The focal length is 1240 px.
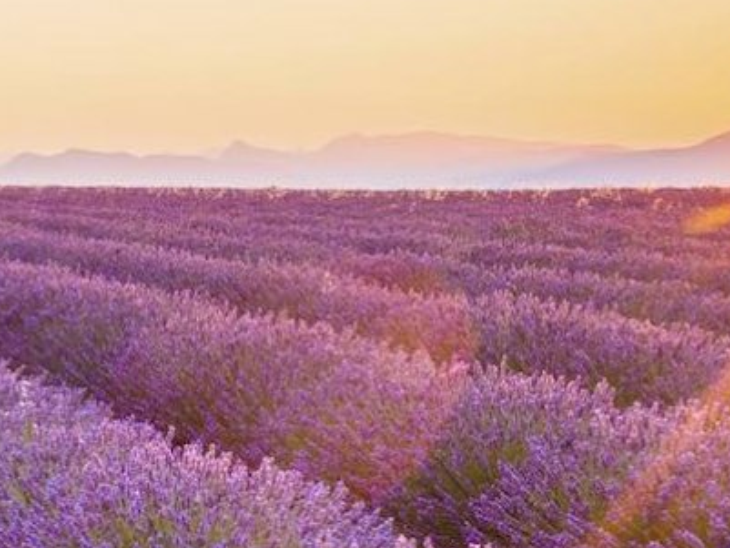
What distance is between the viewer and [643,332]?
19.4 ft

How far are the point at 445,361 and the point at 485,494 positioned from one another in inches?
100

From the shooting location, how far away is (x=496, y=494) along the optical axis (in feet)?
13.0

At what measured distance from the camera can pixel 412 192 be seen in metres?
30.3

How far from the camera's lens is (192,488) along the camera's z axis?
305 centimetres

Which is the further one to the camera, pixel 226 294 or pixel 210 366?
pixel 226 294

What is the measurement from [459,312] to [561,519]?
3.18m

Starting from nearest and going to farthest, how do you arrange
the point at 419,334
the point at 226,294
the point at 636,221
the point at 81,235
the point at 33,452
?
the point at 33,452, the point at 419,334, the point at 226,294, the point at 81,235, the point at 636,221

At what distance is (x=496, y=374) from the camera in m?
4.74

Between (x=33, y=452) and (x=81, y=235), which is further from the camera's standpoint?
(x=81, y=235)

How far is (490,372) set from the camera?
4762 mm

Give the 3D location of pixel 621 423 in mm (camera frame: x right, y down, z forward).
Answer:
(772, 460, 3945)

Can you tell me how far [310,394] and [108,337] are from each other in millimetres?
1788

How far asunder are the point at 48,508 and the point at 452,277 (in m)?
7.06

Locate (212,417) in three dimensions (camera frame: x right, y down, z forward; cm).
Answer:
(-63, 60, 508)

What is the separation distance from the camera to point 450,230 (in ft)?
52.9

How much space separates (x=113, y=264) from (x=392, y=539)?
6716mm

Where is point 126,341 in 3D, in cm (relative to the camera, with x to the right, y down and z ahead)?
(-116, 33, 594)

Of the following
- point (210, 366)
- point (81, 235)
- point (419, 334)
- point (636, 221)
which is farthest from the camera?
point (636, 221)

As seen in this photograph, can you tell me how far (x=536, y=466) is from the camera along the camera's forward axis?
12.6 ft

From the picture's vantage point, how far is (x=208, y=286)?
8397mm

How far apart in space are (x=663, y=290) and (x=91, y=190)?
78.9 ft

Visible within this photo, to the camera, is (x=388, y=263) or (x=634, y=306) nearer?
(x=634, y=306)
